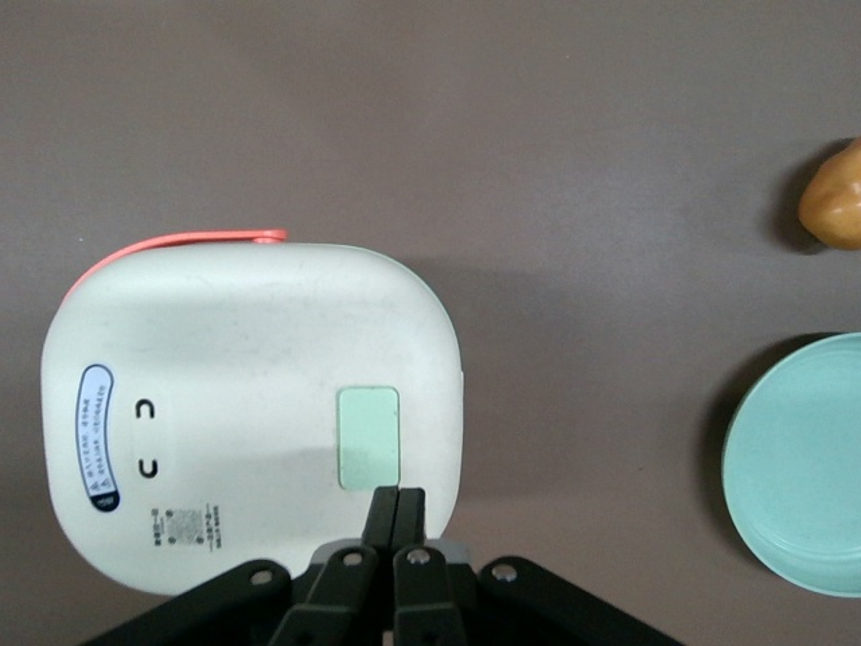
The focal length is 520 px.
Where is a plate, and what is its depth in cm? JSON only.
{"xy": [801, 464], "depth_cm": 39.1}
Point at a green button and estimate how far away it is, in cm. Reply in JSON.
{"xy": [369, 436], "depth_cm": 21.7}
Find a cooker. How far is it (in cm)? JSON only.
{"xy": [250, 419], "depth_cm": 21.6}
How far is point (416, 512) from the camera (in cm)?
13.3
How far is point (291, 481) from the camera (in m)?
0.219
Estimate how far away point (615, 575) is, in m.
0.408
